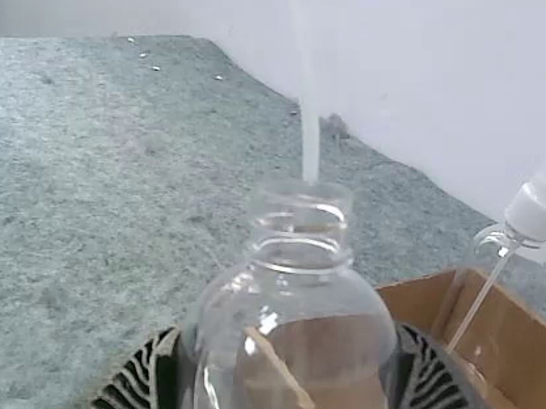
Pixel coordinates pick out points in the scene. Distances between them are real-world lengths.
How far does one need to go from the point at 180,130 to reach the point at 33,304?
10.34 inches

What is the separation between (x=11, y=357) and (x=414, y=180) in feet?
1.465

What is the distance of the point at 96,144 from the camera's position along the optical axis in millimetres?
517

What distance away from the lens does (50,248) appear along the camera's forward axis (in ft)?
1.296

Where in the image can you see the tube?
(310,142)

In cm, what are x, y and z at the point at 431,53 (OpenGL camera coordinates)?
(16.0, 15.2, -59.1)

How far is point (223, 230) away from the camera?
17.89 inches

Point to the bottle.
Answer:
[293,362]

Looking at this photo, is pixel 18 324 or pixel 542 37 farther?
pixel 542 37

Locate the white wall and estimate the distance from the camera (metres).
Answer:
(506, 21), 0.527 metres

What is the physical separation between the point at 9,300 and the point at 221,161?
0.239 metres

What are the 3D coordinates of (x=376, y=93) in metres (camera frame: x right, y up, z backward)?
(0.115, 0.123, -0.654)

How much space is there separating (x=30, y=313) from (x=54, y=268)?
4.3 cm

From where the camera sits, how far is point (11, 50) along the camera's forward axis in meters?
0.641

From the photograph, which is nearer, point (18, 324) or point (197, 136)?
point (18, 324)

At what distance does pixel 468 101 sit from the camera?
57.3 cm

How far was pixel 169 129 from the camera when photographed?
57.3 cm

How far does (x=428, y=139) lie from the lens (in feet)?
2.026

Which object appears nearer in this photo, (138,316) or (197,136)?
(138,316)

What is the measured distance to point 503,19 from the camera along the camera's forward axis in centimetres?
52.7
